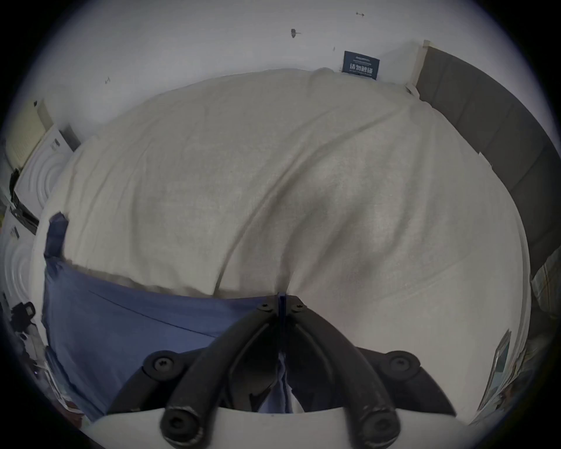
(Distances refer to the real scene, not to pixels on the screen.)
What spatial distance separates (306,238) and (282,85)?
41.0 centimetres

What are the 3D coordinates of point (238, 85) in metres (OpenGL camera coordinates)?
(-0.116, 0.390, -0.350)

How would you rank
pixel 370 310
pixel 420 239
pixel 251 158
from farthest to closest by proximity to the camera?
1. pixel 251 158
2. pixel 420 239
3. pixel 370 310

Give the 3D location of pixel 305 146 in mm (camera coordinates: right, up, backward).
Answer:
(31, 97, -191)

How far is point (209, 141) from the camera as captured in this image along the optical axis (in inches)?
8.26

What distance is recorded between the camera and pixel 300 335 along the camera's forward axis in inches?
2.68

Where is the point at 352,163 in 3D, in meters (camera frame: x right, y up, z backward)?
(0.084, 0.071, -0.174)

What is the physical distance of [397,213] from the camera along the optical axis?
142mm

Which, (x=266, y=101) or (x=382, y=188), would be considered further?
(x=266, y=101)

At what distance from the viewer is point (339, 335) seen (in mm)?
61

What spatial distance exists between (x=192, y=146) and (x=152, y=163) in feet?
0.235

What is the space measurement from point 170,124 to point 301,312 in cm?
39.7

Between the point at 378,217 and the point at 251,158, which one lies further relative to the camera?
the point at 251,158

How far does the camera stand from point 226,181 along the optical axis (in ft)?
0.558

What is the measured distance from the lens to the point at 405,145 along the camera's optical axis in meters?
0.192

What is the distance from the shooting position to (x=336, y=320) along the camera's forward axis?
0.107 m

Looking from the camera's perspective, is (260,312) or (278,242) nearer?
(260,312)

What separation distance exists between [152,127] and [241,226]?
376mm

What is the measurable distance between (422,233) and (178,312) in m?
0.249

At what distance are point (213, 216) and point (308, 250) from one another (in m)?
0.093

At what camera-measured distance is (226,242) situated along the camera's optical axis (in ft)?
0.455

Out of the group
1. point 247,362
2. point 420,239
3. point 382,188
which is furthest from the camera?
point 382,188

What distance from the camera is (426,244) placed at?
4.95 inches
